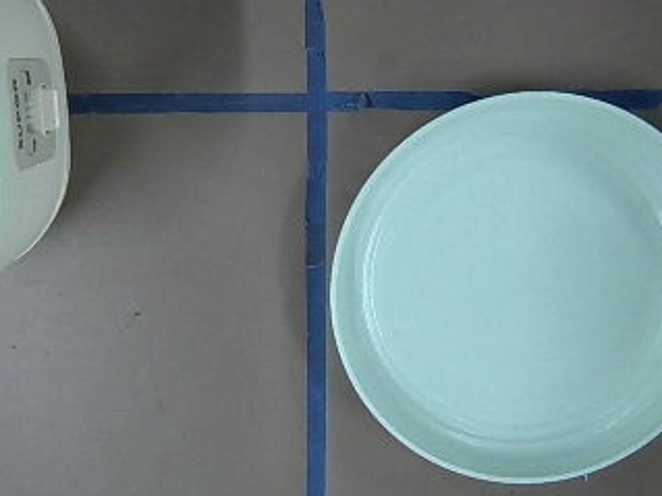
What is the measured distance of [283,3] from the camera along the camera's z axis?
1.560 ft

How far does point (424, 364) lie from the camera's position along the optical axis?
503mm

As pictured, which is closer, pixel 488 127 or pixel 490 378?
pixel 488 127

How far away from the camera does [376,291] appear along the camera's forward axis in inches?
19.35

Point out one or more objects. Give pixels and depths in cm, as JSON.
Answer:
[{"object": "small grey button panel", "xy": [32, 115], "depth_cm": 37.7}]

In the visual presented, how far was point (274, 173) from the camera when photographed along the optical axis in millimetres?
492

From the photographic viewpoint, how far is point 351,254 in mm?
482

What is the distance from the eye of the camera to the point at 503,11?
47.9cm

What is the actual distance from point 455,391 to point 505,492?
0.069 metres

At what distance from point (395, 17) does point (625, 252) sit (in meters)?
0.169

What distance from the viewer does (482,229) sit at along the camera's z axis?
1.613 ft

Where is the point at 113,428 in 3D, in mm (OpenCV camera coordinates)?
(-117, 97, 517)

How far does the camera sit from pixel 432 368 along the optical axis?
1.652ft

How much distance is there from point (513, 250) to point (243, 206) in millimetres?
141

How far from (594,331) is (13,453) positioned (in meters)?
0.316

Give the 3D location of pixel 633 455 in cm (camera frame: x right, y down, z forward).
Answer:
(16.4, 11.2, 52.6)
